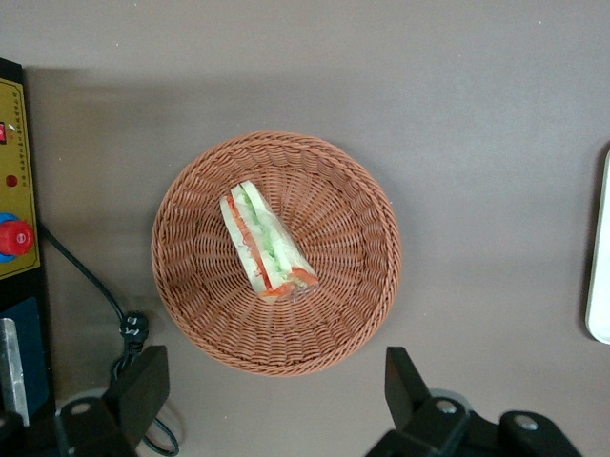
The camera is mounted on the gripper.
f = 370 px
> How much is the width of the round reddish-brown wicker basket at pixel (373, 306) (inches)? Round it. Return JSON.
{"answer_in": 11}
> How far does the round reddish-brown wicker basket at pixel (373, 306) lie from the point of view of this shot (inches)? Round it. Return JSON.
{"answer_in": 17}
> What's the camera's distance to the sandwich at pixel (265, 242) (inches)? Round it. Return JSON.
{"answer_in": 15}
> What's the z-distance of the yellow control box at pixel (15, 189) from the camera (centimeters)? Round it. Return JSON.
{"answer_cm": 44}
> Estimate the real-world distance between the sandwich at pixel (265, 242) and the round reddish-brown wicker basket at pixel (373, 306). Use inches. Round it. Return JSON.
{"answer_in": 6}
